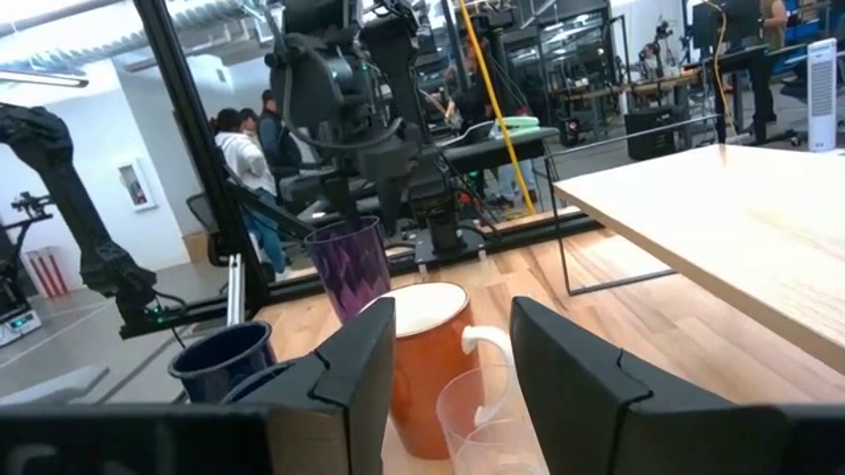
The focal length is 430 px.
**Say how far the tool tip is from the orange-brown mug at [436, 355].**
20.2 centimeters

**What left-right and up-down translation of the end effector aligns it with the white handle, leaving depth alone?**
Right 2.8 centimeters; down 11.4 centimeters

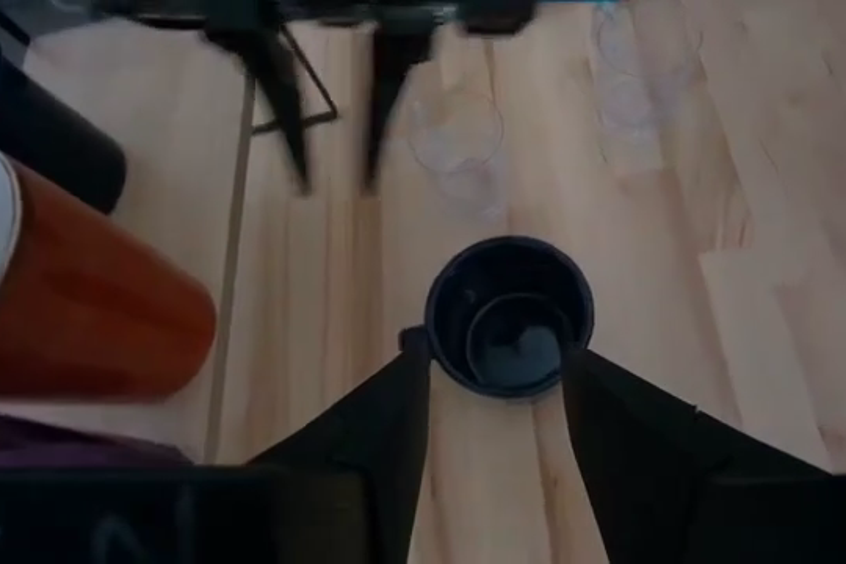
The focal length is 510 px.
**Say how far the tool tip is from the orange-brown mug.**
16.9 centimeters

